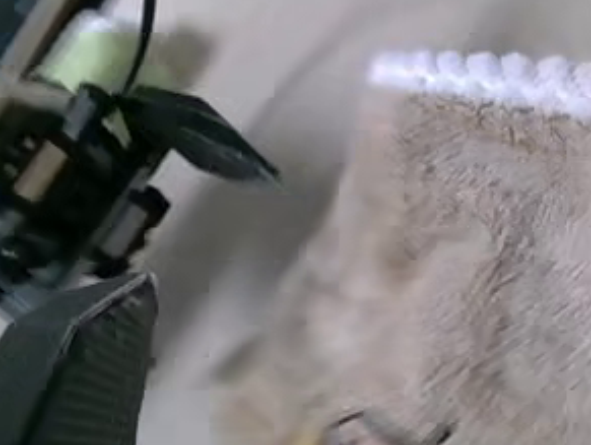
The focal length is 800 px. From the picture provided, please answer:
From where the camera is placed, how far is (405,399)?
0.624 feet

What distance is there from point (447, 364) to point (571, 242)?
0.040 m

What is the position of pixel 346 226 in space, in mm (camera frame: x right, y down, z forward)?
(16, 1, 243)

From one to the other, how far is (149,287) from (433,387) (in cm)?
10.1

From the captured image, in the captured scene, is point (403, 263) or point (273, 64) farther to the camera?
point (273, 64)

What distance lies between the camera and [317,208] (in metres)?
0.279

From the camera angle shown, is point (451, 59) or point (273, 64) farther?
point (273, 64)

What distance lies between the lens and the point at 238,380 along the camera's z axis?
26.1 cm

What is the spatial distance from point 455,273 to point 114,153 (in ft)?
0.430

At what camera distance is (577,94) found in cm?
17.7

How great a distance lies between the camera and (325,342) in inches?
9.00

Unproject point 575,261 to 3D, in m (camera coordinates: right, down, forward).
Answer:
(0.059, 0.008, 0.167)

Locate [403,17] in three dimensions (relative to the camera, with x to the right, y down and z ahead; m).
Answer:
(0.040, -0.074, 0.290)

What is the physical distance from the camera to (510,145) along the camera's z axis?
0.195 m

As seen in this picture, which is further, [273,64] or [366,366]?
[273,64]

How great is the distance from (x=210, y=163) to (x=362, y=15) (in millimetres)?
106

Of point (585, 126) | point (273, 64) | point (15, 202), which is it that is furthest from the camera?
point (273, 64)

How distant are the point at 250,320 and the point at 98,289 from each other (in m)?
0.189

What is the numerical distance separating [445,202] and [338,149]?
0.084 m

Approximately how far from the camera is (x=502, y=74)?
0.670 ft

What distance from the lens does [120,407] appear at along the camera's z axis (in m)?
0.086

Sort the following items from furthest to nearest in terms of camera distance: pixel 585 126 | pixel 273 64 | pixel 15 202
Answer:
pixel 273 64
pixel 15 202
pixel 585 126

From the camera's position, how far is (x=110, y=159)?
0.889 feet
